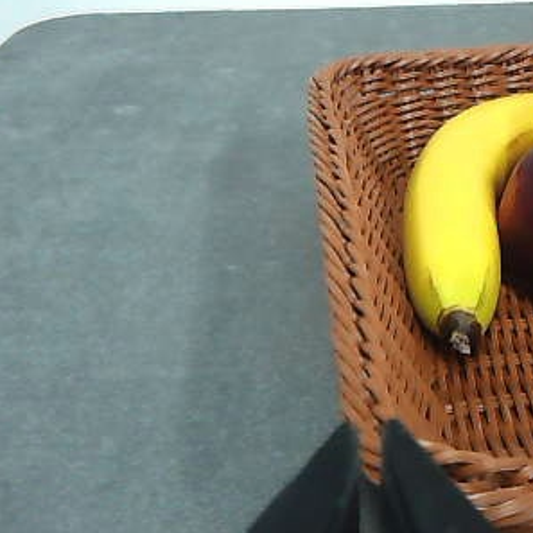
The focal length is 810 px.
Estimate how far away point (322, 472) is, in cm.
10.4
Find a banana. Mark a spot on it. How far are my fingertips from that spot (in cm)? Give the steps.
Where the fingertips would meet: at (376, 446), depth ≈ 12.3 cm
Banana: at (458, 212), depth ≈ 32.1 cm
Forward = object depth - fingertip depth = 32.1 - 12.3 = 19.8 cm
Right of the fingertips ≈ 3.4 cm
Down from the fingertips ≈ -4.5 cm
Total distance = √(forward² + right² + down²) = √(19.8² + 3.4² + (-4.5)²) = 20.6 cm
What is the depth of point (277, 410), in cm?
30.0
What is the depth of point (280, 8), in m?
0.725
